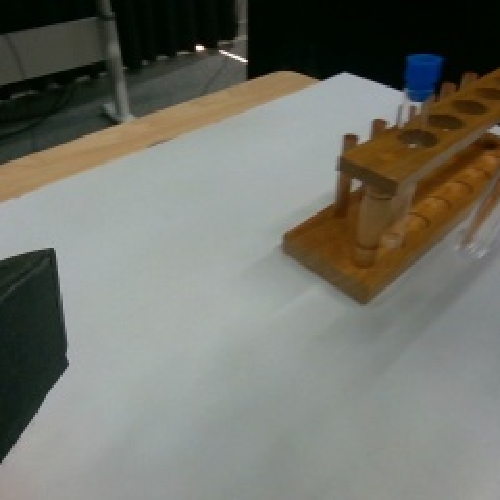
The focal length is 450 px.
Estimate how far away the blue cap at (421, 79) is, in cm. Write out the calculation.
Real size ≈ 2.2 cm
Endpoints: (418, 101), (425, 56)
Size in pixels = √((425 - 418)² + (101 - 56)²) = 46 px
Distance = focal length × real size / size in pixels = 450 × 2.2 / 46 = 21.5 cm
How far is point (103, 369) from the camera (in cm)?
23.3
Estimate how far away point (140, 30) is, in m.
2.12
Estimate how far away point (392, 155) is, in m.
0.23
